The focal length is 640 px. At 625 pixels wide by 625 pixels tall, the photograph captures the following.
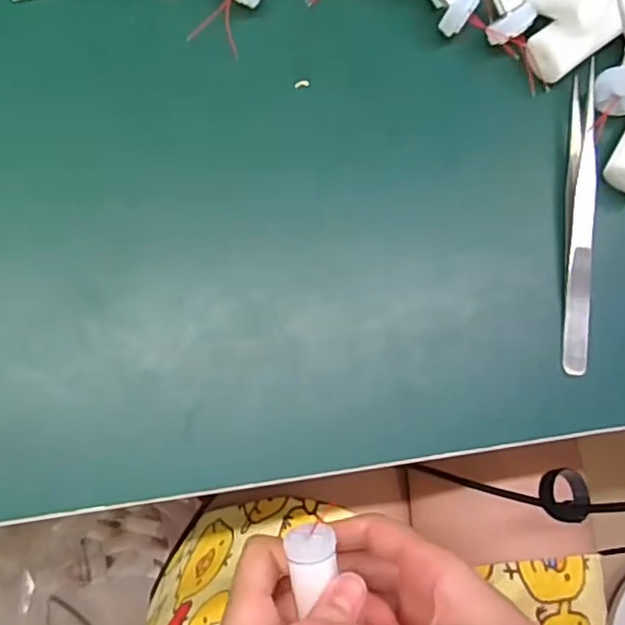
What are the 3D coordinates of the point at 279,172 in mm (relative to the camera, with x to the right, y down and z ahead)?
(-13, -57, 272)

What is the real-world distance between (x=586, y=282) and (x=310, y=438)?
0.133 m

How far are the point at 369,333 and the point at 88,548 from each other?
2.238 ft

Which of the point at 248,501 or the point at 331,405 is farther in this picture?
the point at 248,501

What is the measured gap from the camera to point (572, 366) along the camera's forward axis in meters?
0.264

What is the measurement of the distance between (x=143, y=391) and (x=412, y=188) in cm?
13.9

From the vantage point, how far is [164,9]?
27.7cm

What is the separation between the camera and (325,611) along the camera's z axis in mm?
239

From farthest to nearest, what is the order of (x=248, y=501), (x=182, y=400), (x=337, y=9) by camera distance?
(x=248, y=501), (x=337, y=9), (x=182, y=400)

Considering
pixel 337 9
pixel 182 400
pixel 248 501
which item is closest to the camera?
pixel 182 400

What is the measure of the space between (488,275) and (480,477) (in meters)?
0.224

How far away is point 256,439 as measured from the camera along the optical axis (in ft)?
0.831

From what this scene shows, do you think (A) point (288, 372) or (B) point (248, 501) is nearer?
(A) point (288, 372)

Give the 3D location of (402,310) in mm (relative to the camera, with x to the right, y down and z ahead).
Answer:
(38, 0, 265)

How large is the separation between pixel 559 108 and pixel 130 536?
28.31 inches

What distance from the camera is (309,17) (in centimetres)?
28.3

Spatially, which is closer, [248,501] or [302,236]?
[302,236]

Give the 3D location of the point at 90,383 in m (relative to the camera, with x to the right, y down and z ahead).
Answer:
(-0.086, 0.029, 0.252)

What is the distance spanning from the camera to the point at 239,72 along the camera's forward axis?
0.905 feet

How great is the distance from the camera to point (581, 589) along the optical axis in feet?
1.359

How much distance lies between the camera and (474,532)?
422 millimetres

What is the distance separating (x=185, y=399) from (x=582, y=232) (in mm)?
177

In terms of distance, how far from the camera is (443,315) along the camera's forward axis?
0.266 m
